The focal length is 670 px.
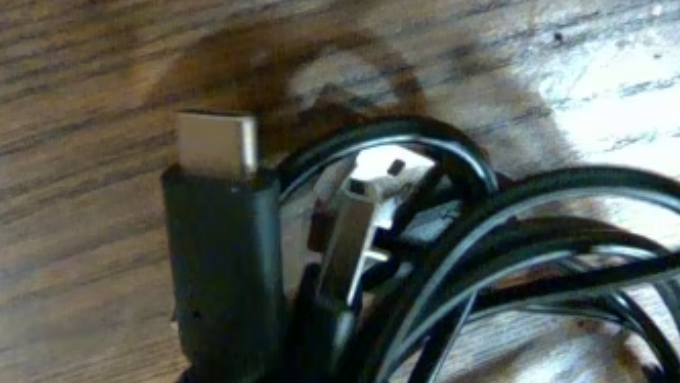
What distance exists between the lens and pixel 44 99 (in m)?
0.077

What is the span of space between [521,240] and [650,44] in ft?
0.125

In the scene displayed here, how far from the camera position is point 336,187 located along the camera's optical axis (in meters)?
0.091

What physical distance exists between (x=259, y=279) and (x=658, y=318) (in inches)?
3.81

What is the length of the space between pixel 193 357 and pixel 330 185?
0.095ft

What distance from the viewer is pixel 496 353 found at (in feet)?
0.421

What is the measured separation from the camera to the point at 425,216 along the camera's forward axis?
0.315 ft

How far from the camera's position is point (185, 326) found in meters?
0.078

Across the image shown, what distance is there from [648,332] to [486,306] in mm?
39

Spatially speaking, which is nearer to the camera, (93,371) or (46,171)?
(46,171)

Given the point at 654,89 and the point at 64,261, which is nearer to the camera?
the point at 64,261

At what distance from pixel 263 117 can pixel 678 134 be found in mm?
77

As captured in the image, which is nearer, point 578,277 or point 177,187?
point 177,187

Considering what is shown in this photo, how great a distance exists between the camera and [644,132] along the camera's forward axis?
0.117 meters

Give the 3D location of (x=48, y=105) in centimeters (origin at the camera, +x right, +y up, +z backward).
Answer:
(-3.5, 1.0, -7.7)

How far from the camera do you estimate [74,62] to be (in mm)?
76

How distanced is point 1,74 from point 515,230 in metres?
0.073

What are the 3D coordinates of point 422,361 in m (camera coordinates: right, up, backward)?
(0.012, -0.025, -0.101)

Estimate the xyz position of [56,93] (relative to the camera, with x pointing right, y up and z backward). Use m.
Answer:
(-0.034, 0.012, -0.077)

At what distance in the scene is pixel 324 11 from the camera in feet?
0.273

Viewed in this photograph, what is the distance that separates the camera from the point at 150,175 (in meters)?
0.087
